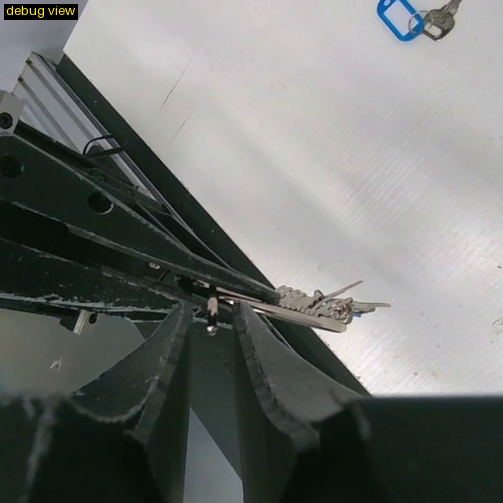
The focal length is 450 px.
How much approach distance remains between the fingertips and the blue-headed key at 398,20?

Roughly 31 cm

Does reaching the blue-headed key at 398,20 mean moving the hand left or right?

Right

